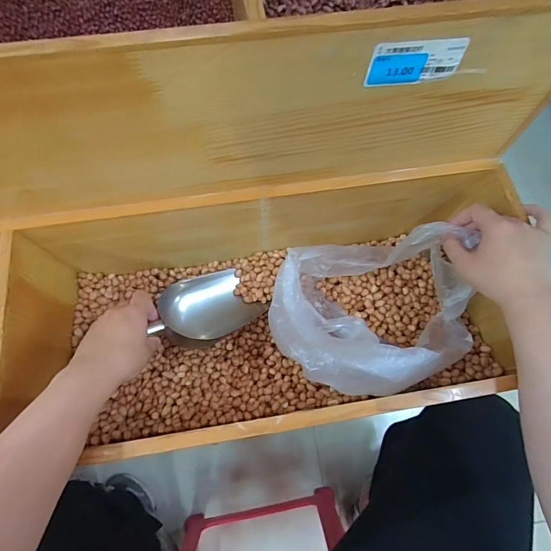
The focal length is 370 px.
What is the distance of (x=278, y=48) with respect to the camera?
27.5 centimetres

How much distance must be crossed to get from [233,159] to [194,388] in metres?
0.306

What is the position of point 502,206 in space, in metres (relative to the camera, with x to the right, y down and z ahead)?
(0.279, -0.084, 0.449)

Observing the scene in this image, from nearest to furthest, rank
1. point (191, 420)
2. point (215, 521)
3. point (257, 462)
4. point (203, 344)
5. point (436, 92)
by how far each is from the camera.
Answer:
point (436, 92) < point (191, 420) < point (203, 344) < point (215, 521) < point (257, 462)

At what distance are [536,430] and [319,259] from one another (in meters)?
0.301

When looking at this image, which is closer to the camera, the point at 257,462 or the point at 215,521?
the point at 215,521

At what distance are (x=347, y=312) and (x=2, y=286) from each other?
0.425m

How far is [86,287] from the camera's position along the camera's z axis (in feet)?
1.800

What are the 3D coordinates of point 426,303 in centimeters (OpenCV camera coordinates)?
(22.0, 4.1, 53.1)

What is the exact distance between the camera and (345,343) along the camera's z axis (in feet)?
1.424

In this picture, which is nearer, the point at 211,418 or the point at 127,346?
the point at 127,346

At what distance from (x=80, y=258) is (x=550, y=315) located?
0.575 m

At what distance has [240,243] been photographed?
543 mm

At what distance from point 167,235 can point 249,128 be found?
21.4 cm

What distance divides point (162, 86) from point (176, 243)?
25.7cm

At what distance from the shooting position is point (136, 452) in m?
0.339

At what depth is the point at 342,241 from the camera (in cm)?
60.4

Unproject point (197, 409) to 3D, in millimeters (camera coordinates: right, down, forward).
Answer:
(-102, 174, 475)

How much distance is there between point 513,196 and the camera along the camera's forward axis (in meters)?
0.440

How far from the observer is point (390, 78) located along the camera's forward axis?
314 millimetres

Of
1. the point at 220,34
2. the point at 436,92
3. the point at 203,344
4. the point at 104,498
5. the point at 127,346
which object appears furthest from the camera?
the point at 104,498

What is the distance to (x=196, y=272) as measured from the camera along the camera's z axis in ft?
1.925

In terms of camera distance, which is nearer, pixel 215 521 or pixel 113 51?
pixel 113 51
